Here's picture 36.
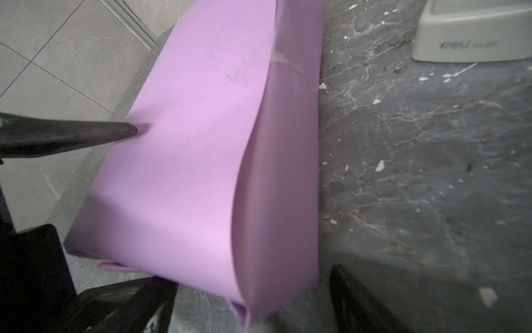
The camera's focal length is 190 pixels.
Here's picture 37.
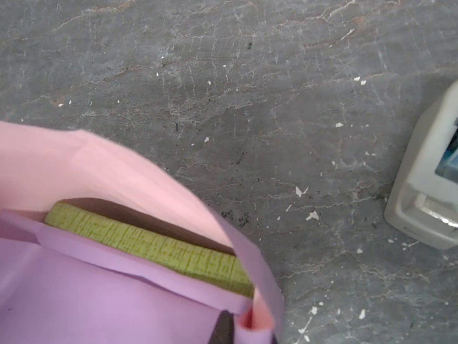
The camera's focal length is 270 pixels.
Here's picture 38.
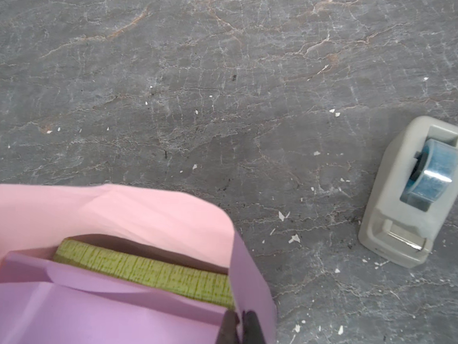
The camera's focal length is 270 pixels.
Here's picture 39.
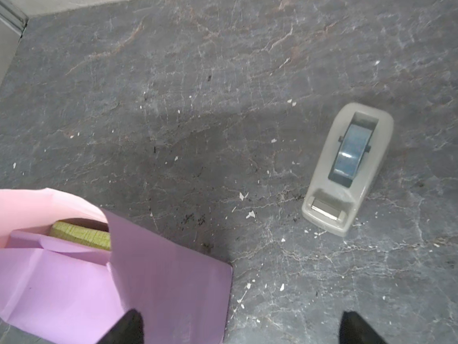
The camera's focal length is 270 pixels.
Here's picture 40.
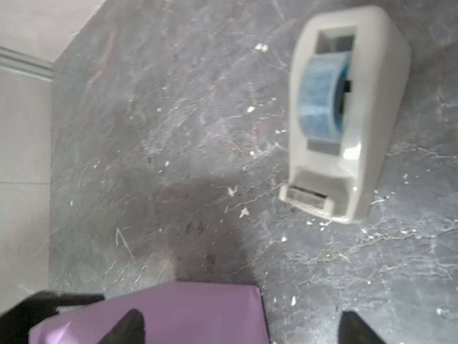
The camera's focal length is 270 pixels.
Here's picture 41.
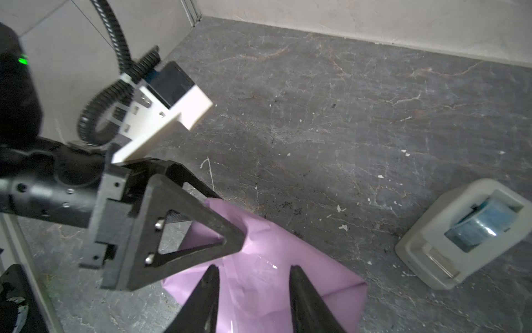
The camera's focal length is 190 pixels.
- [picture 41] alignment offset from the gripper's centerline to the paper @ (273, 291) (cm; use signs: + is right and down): [1.4, 3.9]
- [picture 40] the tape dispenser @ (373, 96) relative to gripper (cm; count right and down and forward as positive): [7.0, -5.7, 8.0]
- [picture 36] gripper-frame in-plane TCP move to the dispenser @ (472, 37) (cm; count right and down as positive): [11.4, -10.0]
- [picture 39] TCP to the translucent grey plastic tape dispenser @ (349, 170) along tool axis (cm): 15.8
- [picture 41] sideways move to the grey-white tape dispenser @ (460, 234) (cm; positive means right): 21.2
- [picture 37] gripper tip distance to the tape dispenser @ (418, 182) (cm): 18.1
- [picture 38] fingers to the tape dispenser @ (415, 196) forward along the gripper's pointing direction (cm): 12.8
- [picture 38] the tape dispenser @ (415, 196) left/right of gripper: right
